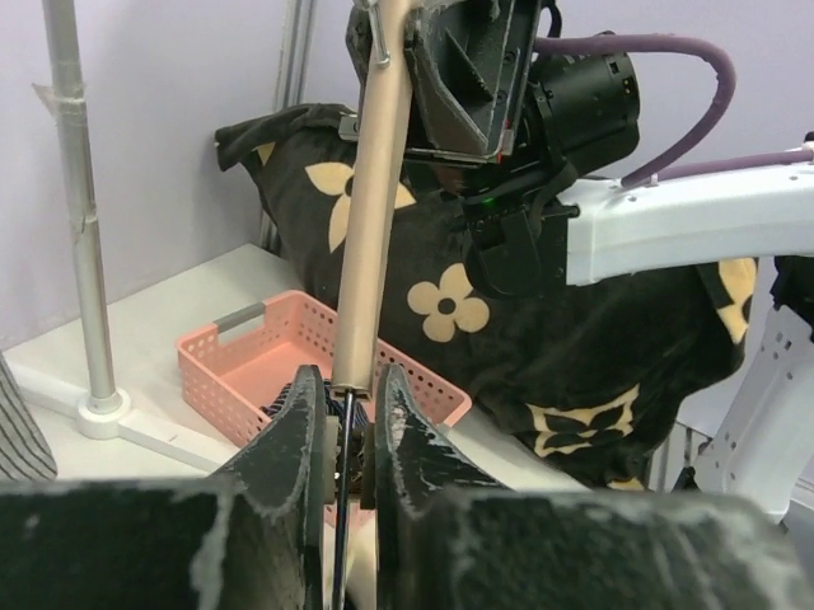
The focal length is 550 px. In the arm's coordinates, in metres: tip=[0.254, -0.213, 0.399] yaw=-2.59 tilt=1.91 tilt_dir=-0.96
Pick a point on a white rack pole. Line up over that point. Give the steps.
White rack pole: at (61, 31)
Where the gripper would land: (353, 375)
Gap right in the image ≈ -0.215 m
Gap up in the image ≈ 0.312 m
Image right, in the arm's axes = (cos(yaw), sin(yaw)) = (cos(-2.59), sin(-2.59)) = (-0.852, -0.524)
Image up, in the arm's axes = (-sin(yaw), cos(yaw)) = (0.524, -0.852)
Move = gap right × image right + gap up × image up = -0.215 × (-0.852, -0.524) + 0.312 × (0.524, -0.852) = (0.347, -0.153) m
Goal = tip + move = (0.254, -0.213) + (0.347, -0.153) = (0.601, -0.366) m
Length of the move = √(0.347² + (-0.153)²) = 0.379 m
Already lined up (within 0.02 m)? 0.379 ≥ 0.02, so no
